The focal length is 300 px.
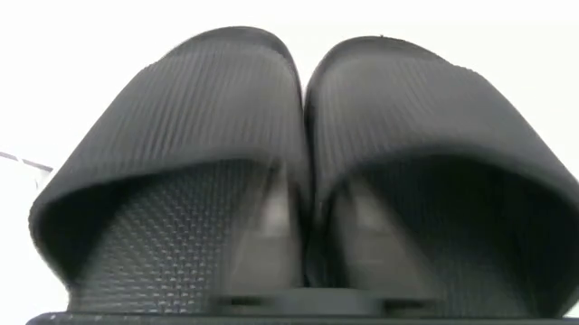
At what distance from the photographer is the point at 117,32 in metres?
0.331

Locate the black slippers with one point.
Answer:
[208,135]

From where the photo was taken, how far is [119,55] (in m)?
0.359

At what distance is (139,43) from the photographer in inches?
13.04

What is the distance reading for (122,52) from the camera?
35.4 cm

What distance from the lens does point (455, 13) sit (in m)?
0.220

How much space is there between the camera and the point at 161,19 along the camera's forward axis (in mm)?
294

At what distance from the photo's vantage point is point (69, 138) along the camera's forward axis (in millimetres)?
643
